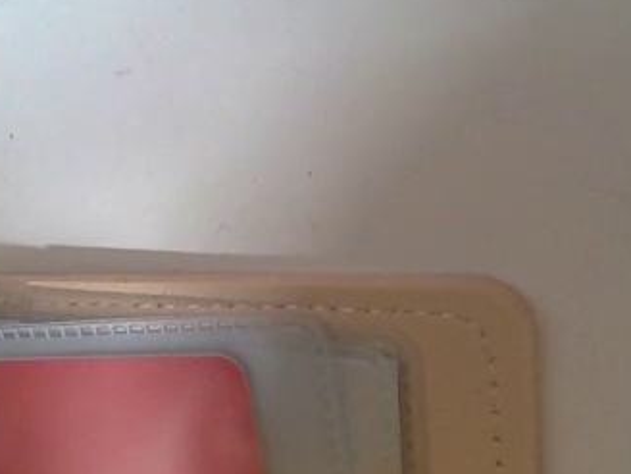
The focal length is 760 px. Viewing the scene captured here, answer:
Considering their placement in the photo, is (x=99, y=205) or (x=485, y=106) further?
(x=99, y=205)

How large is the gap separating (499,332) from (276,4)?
0.118 feet

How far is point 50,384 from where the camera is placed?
0.09 meters

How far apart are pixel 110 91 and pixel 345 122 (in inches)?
1.04

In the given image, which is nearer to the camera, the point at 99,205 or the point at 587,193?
the point at 587,193

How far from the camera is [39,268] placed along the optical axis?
94 millimetres

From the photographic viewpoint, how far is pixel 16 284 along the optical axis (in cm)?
9.6

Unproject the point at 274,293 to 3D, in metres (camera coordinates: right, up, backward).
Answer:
(-0.004, -0.006, -0.080)

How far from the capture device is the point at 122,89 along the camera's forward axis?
80mm

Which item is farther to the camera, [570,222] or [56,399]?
[56,399]

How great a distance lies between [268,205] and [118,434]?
0.03 metres

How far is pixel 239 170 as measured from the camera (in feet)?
0.26

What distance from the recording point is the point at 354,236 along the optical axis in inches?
2.94

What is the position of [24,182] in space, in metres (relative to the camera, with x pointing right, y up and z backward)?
(-0.035, 0.006, -0.090)

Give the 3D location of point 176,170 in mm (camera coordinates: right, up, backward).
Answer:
(-15, 7, -81)

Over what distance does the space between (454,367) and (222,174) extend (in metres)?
0.03

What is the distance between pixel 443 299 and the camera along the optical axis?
0.07 m

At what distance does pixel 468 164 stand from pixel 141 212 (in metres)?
0.04

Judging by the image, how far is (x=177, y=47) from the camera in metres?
0.08

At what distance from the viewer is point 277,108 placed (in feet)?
0.24
